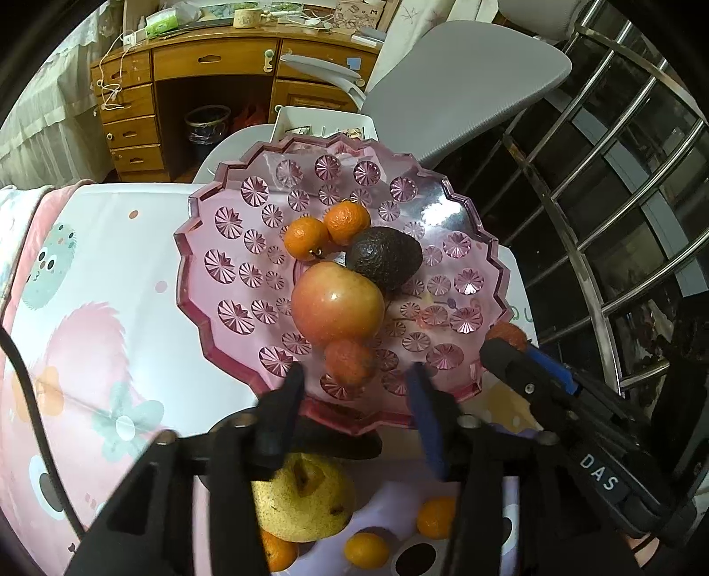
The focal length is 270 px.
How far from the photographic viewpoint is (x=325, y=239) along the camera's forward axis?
236 mm

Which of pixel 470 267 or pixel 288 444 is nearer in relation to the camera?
pixel 288 444

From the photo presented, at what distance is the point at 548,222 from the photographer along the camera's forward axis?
0.402 m

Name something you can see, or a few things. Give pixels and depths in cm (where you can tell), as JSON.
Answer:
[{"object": "grey chair", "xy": [465, 84], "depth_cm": 30.3}, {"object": "apple", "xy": [337, 301], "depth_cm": 17.0}, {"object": "pink glass fruit bowl", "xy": [231, 248]}, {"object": "dark avocado", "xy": [386, 257], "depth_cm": 21.5}, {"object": "small orange", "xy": [350, 361], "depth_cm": 16.4}, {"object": "yellow pear", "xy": [306, 505], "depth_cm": 11.8}]

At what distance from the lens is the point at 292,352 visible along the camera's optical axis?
18.2 cm

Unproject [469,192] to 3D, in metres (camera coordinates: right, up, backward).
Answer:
(0.318, 0.295, -0.658)

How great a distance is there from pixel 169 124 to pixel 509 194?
4.336ft

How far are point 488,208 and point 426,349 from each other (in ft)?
1.743

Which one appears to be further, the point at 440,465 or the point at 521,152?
the point at 521,152

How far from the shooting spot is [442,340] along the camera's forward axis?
21.5 centimetres

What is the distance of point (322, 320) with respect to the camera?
17.2cm

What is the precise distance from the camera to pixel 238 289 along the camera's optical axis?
0.620ft

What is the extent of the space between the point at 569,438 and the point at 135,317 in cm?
30.1

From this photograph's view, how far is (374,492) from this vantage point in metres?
0.180

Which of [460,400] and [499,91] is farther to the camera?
[499,91]

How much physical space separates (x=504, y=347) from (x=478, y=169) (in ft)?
2.163

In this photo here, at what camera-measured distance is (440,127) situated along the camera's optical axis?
338 millimetres

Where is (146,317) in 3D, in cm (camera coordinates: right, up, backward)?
(-18.1, -1.4, -18.9)
